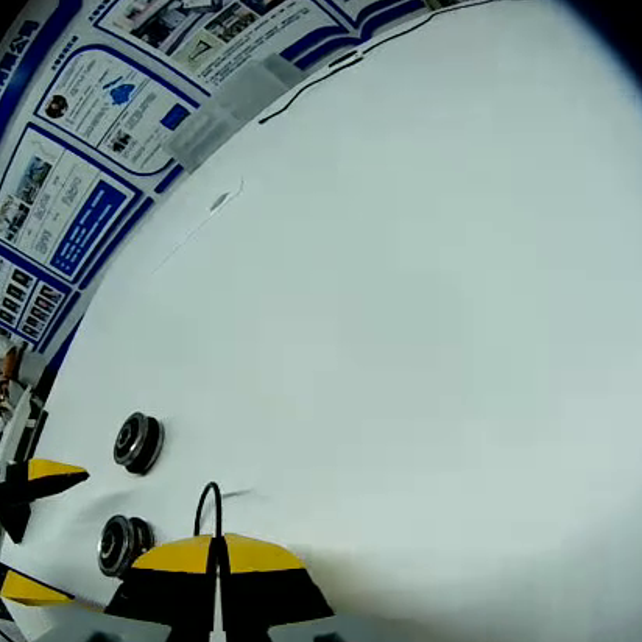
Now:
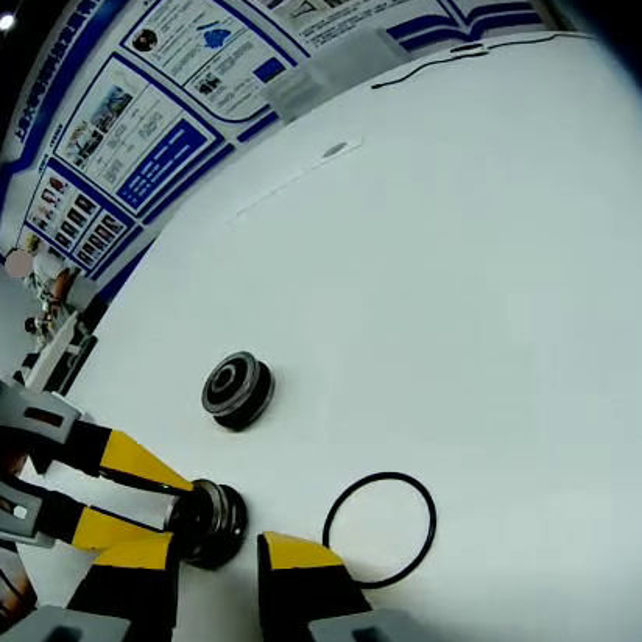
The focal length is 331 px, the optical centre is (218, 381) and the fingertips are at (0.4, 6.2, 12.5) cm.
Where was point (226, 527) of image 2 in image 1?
[133, 551]
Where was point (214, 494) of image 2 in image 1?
[124, 527]
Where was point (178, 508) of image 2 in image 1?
[103, 540]
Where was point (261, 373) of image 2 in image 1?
[149, 426]
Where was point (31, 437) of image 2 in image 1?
out of view
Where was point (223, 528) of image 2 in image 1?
[130, 552]
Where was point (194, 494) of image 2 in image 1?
[110, 529]
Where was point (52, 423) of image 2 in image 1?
out of view
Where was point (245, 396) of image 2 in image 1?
[139, 447]
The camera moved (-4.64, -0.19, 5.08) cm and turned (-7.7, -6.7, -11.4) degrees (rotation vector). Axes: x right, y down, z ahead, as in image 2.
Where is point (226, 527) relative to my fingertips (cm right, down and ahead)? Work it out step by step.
Match in image 1: (133, 551)
Lens distortion: too large to triangulate
Depth by eye ≈ 13.4 cm
Right of the camera ≈ 0.4 cm
Down from the camera ≈ 6.4 cm
From the fingertips = (right, down, depth) - fingertips = (0.4, 6.4, 13.4) - (0.4, 6.2, 12.5) = (0.0, 0.2, 0.9) cm
Between the fingers? maybe
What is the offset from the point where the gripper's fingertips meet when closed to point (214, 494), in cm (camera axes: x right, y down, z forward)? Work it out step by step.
Match in image 1: (124, 527)
Lens distortion: too large to triangulate
Depth by eye ≈ 14.4 cm
Right of the camera ≈ -0.2 cm
Down from the camera ≈ 5.2 cm
From the fingertips = (right, down, depth) - fingertips = (-0.2, 5.2, 14.4) - (0.4, 6.2, 12.5) = (-0.6, -1.0, 1.9) cm
Between the fingers? no
